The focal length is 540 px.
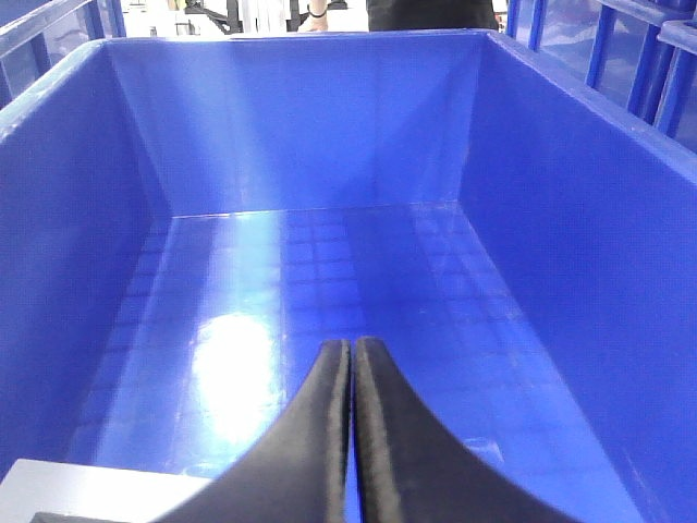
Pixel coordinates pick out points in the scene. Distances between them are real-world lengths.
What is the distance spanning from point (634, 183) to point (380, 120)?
27.3 cm

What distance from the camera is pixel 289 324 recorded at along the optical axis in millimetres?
416

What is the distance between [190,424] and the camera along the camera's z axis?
1.111 ft

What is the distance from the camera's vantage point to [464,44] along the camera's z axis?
0.481 meters

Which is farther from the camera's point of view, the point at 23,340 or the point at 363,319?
the point at 363,319

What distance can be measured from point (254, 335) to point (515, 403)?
0.190 meters

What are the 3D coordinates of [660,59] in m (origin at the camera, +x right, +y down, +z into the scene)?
(0.296, -0.174, 0.513)

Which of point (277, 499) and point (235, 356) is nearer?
point (277, 499)

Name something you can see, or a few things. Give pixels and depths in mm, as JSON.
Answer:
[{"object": "blue bin", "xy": [295, 131], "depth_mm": 508}]

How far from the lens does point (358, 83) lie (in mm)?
490

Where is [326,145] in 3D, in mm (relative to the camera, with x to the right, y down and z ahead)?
(-20, -95, 520)

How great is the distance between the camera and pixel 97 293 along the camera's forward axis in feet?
1.296

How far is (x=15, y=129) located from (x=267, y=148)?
0.798 ft

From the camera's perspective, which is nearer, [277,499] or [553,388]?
[277,499]

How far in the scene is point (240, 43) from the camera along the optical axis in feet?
1.510

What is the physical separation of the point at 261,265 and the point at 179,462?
0.644 ft

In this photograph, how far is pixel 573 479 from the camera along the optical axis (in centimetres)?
30.4

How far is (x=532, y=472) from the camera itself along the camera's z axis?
308mm
